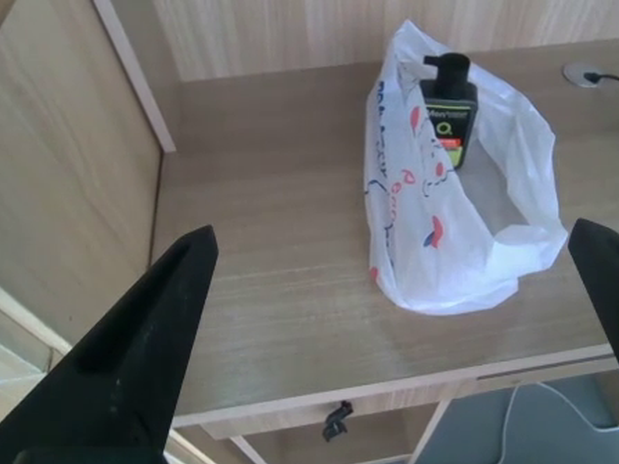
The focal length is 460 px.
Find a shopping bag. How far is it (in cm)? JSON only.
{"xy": [460, 222], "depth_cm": 34.3}
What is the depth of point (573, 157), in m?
0.56
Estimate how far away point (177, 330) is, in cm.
10.1
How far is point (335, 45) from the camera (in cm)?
63.8
